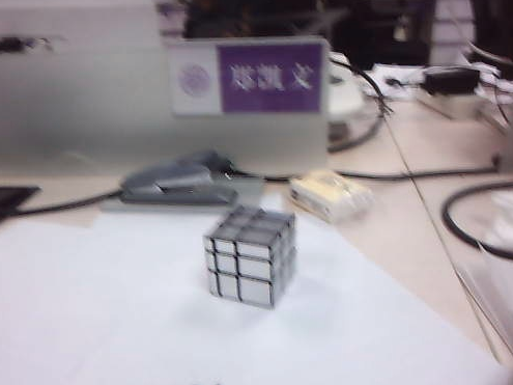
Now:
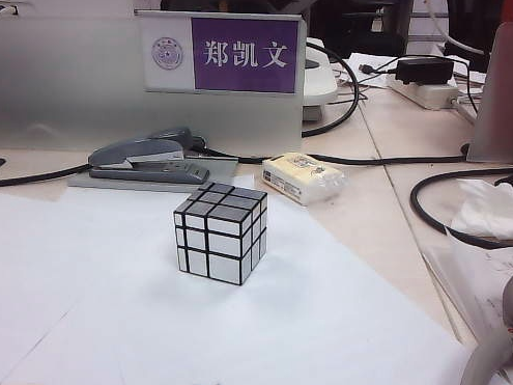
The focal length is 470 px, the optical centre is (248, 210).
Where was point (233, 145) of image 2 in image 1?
[260, 163]
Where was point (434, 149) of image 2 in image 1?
[465, 161]
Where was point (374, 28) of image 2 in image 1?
[397, 36]
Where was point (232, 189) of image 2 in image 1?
[260, 211]
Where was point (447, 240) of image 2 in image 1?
[481, 255]
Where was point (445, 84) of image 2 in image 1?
[472, 93]
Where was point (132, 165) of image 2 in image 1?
[161, 189]
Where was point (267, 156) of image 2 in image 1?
[294, 173]
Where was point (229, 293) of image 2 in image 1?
[261, 316]
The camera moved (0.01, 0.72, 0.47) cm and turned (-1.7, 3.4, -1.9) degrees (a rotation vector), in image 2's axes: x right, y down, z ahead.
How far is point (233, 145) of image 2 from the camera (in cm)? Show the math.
Same point in image 1: (260, 163)
Lens distortion: small
Corrected for the turn = (260, 163) rotated by (1.7, -3.4, 1.9) degrees = (234, 149)
Parallax in y = 149 - 145 = 4 px, too small to triangulate
Depth: about 60.2 cm
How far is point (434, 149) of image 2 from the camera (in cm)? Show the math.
Same point in image 1: (465, 161)
Lens distortion: small
Corrected for the turn = (465, 161) rotated by (1.7, -3.4, 1.9) degrees = (434, 155)
Parallax in y = 155 - 149 = 6 px, too small to triangulate
Depth: about 62.6 cm
